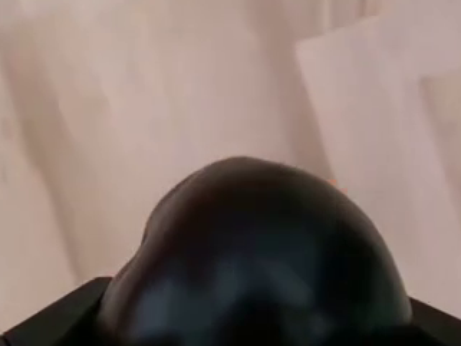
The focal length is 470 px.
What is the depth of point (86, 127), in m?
0.235
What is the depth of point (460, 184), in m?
0.207
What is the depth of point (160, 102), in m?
0.228
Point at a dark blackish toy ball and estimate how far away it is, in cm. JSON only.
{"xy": [254, 316], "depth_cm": 7.0}
